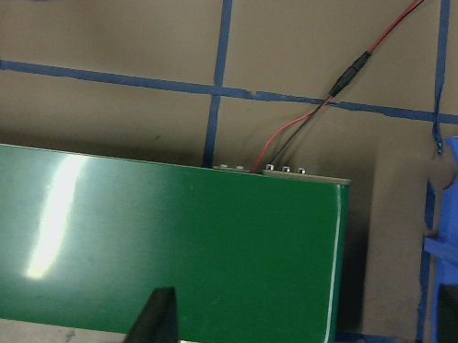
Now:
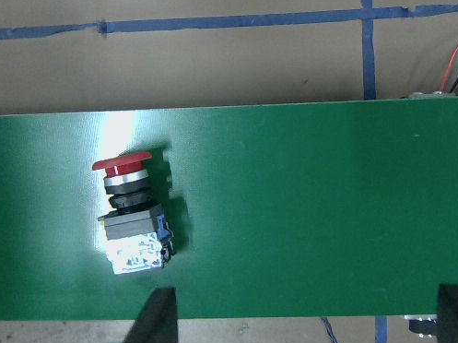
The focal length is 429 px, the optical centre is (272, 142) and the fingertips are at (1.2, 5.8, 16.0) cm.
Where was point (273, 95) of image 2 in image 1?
[128, 145]
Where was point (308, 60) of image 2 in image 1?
[162, 120]
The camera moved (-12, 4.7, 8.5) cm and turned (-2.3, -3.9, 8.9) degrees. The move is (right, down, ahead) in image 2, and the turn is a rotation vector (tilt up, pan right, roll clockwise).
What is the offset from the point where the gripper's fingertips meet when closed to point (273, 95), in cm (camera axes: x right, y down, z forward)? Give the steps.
In image 1: (128, 145)
Lens distortion: small
With the camera's turn undone = (128, 145) rotated by (2.3, 3.9, -8.9) degrees = (161, 148)
Parallax in x = 161 - 273 = -112 px
Pixels from centre = 161 - 272 = -111 px
Depth = (focal length · move right - pixels from centre · move ahead) / parallax = (429 · (-12) - (-111) · 8.5) / (-112) = (-5148 - (-943.5)) / (-112) = -4204.5 / (-112) = 37.5 cm
Right of the camera = (x - centre x) · depth / focal length = (273 - 272) · 37.5 / 429 = 0.1 cm
Down from the camera = (y - centre y) · depth / focal length = (95 - 142) · 37.5 / 429 = -4.1 cm
From the fingertips = (right, down, depth) - fingertips = (0.1, -4.1, 37.5) - (1.2, 5.8, 16.0) = (-1.1, -9.9, 21.5) cm
Between the fingers? no
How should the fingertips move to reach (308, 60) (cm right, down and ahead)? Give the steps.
In image 1: (162, 120)
Lens distortion: small
With the camera's turn undone = (162, 120) rotated by (2.3, 3.9, -8.9) degrees = (189, 118)
Parallax in x = 189 - 308 = -119 px
Pixels from centre = 189 - 272 = -83 px
Depth = (focal length · move right - pixels from centre · move ahead) / parallax = (429 · (-12) - (-83) · 8.5) / (-119) = (-5148 - (-705.5)) / (-119) = -4442.5 / (-119) = 37.3 cm
Right of the camera = (x - centre x) · depth / focal length = (308 - 272) · 37.3 / 429 = 3.1 cm
Down from the camera = (y - centre y) · depth / focal length = (60 - 142) · 37.3 / 429 = -7.1 cm
From the fingertips = (right, down, depth) - fingertips = (3.1, -7.1, 37.3) - (1.2, 5.8, 16.0) = (1.9, -12.9, 21.3) cm
Between the fingers? no
